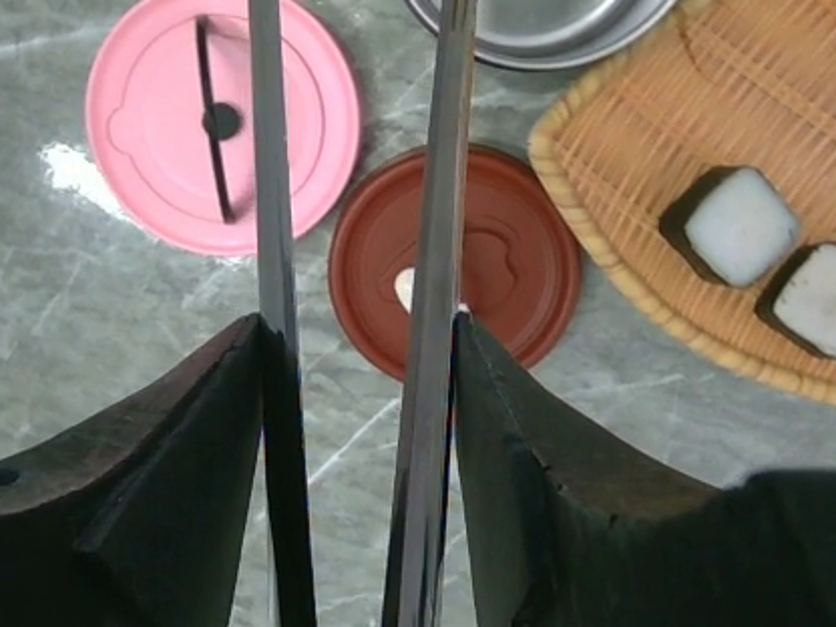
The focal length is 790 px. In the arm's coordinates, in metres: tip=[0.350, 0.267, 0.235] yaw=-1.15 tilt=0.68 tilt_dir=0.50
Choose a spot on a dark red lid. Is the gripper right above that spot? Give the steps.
Dark red lid: at (523, 270)
Going straight down, the gripper lands at: (407, 187)
Gap right in the picture ≈ 0.052 m
Gap up in the picture ≈ -0.038 m
Picture right, in the arm's axes = (cos(yaw), sin(yaw)) = (cos(-1.15), sin(-1.15)) = (0.408, -0.913)
Picture up, in the arm's axes = (-sin(yaw), cos(yaw)) = (0.913, 0.408)
Move = gap right · picture right + gap up · picture up = 0.052 · (0.408, -0.913) + (-0.038) · (0.913, 0.408) = (-0.013, -0.063) m
Goal = tip + move = (0.350, 0.267) + (-0.013, -0.063) = (0.337, 0.204) m
Distance to move = √((-0.013)² + (-0.063)²) = 0.064 m
Lined up (within 0.02 m)? 0.064 ≥ 0.02, so no
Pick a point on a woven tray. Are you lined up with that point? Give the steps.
Woven tray: at (742, 79)
Going straight down, the gripper lands at: (407, 187)
Gap right in the picture ≈ 0.143 m
Gap up in the picture ≈ 0.048 m
Picture right, in the arm's axes = (cos(yaw), sin(yaw)) = (cos(-1.15), sin(-1.15)) = (0.408, -0.913)
Picture up, in the arm's axes = (-sin(yaw), cos(yaw)) = (0.913, 0.408)
Move = gap right · picture right + gap up · picture up = 0.143 · (0.408, -0.913) + 0.048 · (0.913, 0.408) = (0.102, -0.111) m
Goal = tip + move = (0.350, 0.267) + (0.102, -0.111) = (0.452, 0.156) m
Distance to move = √(0.102² + (-0.111)²) = 0.151 m
Lined up (within 0.02 m)? 0.151 ≥ 0.02, so no
